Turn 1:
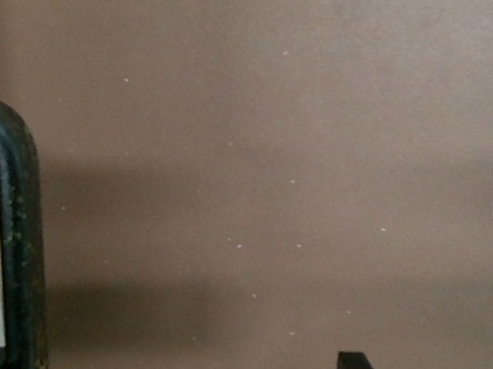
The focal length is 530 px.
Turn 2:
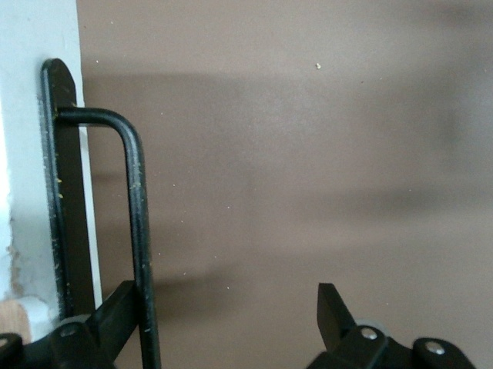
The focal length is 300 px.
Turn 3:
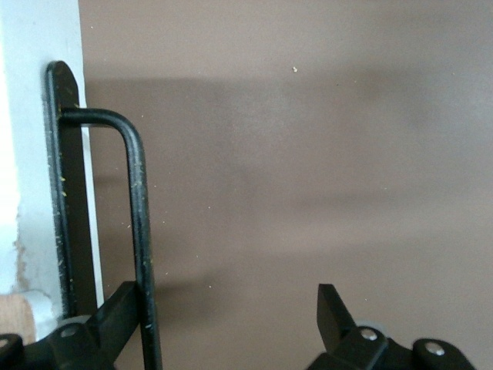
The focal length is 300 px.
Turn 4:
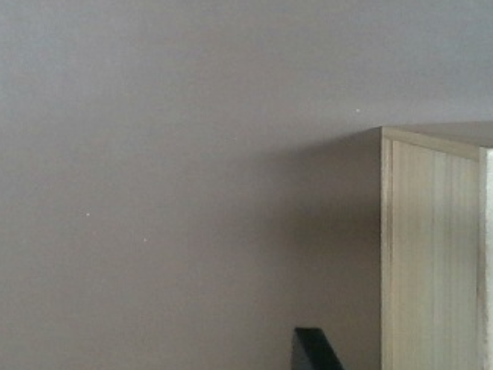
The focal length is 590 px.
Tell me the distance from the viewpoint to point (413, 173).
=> 56.4 cm
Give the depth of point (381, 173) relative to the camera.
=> 64.2 cm
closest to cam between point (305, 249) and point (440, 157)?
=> point (440, 157)
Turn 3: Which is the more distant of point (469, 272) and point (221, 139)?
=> point (469, 272)
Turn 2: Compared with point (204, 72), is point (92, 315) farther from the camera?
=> nope
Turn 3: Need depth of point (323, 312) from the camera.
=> 13.8 cm
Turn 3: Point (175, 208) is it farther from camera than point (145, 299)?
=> yep
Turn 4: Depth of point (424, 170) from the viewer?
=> 54.0 cm
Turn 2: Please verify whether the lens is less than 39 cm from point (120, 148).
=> yep
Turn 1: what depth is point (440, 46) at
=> 27.8 cm
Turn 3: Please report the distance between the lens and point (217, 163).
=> 29.7 cm
